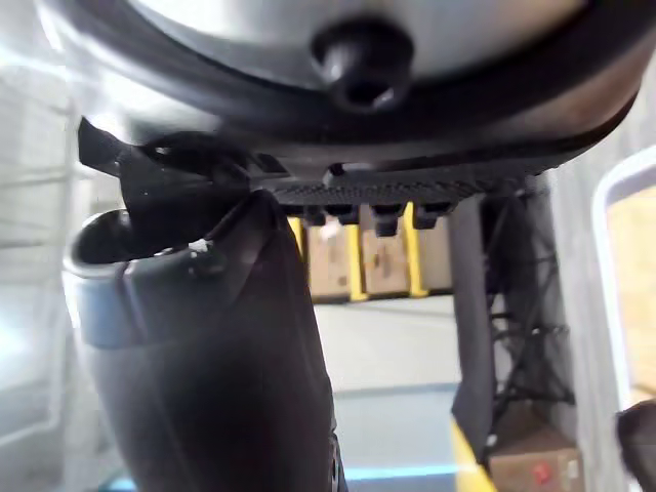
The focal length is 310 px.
<question>distance camera the spot at pixel <281, 288></question>
<answer>6.8 cm.</answer>
<question>How much farther off is the spot at pixel <415, 191> than the spot at pixel <103, 72>?</question>
<answer>3.1 cm.</answer>
<question>The spot at pixel <312, 202> is further than the spot at pixel <86, 106> by how much?</question>
<answer>2.9 cm.</answer>
